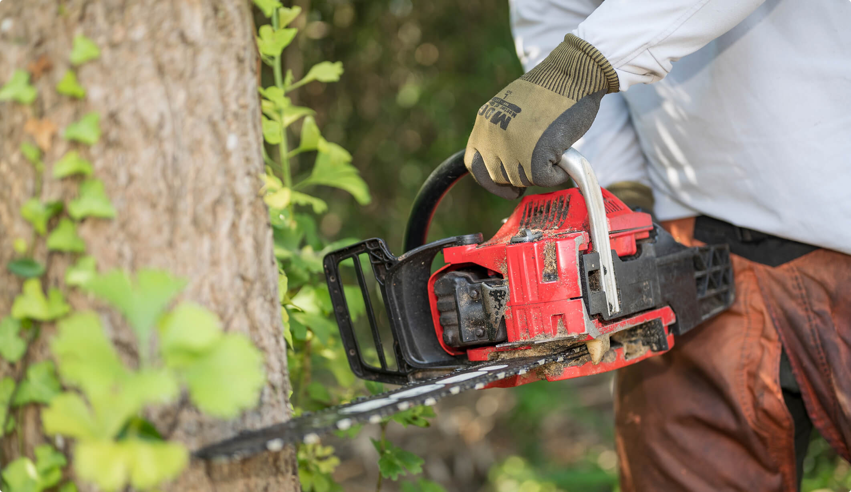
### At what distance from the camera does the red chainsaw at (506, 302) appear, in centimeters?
about 70.4 centimeters

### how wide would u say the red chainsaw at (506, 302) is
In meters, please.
about 0.237 meters

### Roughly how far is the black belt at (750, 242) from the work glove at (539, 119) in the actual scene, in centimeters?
about 36.7 centimeters

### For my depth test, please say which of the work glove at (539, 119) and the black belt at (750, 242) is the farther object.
the black belt

